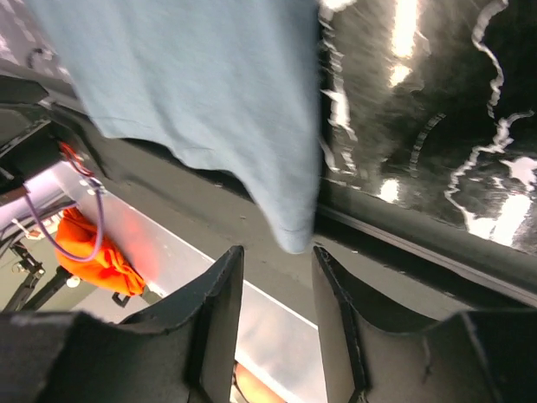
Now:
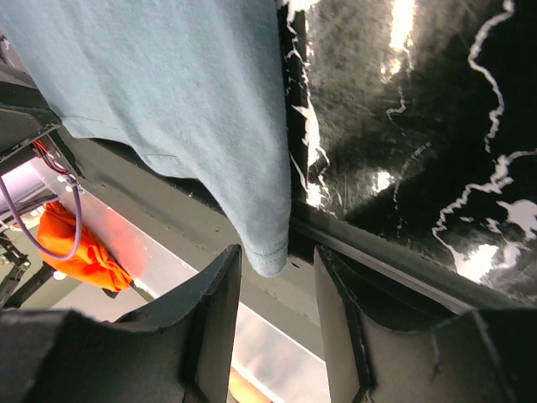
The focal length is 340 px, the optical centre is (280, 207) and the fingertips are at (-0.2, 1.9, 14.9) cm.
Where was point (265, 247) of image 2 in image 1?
[294, 223]
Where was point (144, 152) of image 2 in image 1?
[178, 147]
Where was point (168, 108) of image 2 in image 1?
[207, 101]
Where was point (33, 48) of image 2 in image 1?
[75, 55]
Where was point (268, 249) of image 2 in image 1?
[297, 225]
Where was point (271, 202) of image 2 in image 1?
[302, 179]
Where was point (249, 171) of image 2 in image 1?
[283, 151]
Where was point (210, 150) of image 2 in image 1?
[246, 135]
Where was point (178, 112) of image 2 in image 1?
[217, 103]
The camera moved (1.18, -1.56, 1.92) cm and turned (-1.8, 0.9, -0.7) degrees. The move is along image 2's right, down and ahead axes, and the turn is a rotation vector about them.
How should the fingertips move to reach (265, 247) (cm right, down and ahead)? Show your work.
Match in image 1: (294, 223)
Lens distortion: small
With the camera's turn undone = (294, 223) rotated by (1.8, -0.9, 0.7) degrees = (289, 212)
Disparity in y = 212 - 247 = -35 px
Pixels from centre = 212 - 207 = 5 px
Depth = (focal length * move down - pixels from centre * move ahead) / disparity = (340 * (-1.56) - 5 * 1.92) / (-35) = (-530.4 - 9.6) / (-35) = -540 / (-35) = 15.4 cm
Right of the camera = (x - centre x) * depth / focal length = (265 - 280) * 15.4 / 340 = -0.7 cm
Down from the camera = (y - centre y) * depth / focal length = (247 - 207) * 15.4 / 340 = 1.8 cm
Offset = (right, down, depth) - fingertips = (-0.7, 1.8, 15.4) - (-0.2, 1.9, 14.9) = (-0.5, -0.1, 0.5) cm
Would the fingertips close on that exact spot? yes
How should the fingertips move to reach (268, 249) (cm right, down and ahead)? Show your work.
Match in image 1: (297, 225)
Lens distortion: small
With the camera's turn undone = (297, 225) rotated by (1.8, -0.9, 0.7) degrees = (291, 214)
Disparity in y = 214 - 249 = -35 px
Pixels from centre = 214 - 207 = 7 px
Depth = (focal length * move down - pixels from centre * move ahead) / disparity = (340 * (-1.56) - 7 * 1.92) / (-35) = (-530.4 - 13.44) / (-35) = -543.84 / (-35) = 15.5 cm
Right of the camera = (x - centre x) * depth / focal length = (268 - 280) * 15.5 / 340 = -0.5 cm
Down from the camera = (y - centre y) * depth / focal length = (249 - 207) * 15.5 / 340 = 1.9 cm
Offset = (right, down, depth) - fingertips = (-0.5, 1.9, 15.5) - (-0.2, 1.9, 14.9) = (-0.3, 0.0, 0.6) cm
Would the fingertips close on that exact spot? yes
